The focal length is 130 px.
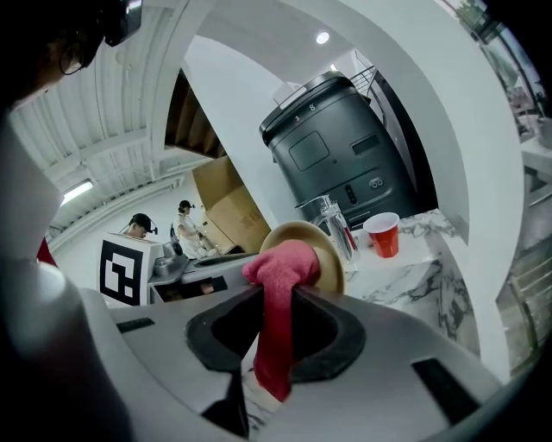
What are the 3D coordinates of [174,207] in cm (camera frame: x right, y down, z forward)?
(-250.8, -30.7, 267.4)

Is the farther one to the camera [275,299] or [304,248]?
[304,248]

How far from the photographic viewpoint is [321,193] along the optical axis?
1.874 ft

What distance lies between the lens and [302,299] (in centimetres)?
8.3

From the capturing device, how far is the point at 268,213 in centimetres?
80.8

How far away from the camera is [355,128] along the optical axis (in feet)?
1.325

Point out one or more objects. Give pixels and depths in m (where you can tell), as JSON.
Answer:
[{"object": "marbled desk", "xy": [405, 275]}, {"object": "fuzzy red cloth", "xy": [280, 259], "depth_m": 0.103}, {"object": "round tan bowl", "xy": [332, 262]}]

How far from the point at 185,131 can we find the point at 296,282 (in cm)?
258.5

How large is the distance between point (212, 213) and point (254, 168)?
389mm

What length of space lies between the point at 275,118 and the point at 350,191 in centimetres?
44.9

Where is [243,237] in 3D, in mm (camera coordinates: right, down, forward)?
(-230, 120, 861)

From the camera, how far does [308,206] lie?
2.109 feet

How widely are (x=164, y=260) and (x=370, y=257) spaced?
37.3cm

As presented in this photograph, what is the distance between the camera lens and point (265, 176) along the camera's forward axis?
0.802m

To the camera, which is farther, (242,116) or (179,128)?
(179,128)

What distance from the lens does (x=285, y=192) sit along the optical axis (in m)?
0.885

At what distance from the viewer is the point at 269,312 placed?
94 mm

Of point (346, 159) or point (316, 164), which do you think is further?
point (316, 164)
